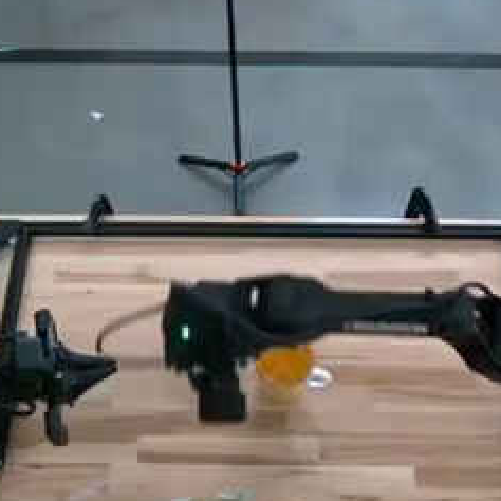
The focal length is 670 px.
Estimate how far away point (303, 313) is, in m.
0.715
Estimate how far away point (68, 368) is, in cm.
91.4
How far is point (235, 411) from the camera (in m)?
0.858
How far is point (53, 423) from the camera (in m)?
0.837
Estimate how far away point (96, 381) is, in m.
0.893
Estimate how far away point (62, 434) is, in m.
0.836
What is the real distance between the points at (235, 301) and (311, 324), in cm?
9.7
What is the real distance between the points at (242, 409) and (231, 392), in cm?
2.6
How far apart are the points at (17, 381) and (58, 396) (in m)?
0.056
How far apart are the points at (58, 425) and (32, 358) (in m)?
0.090
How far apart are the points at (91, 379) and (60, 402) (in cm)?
5.0
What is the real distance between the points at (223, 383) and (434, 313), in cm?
29.1
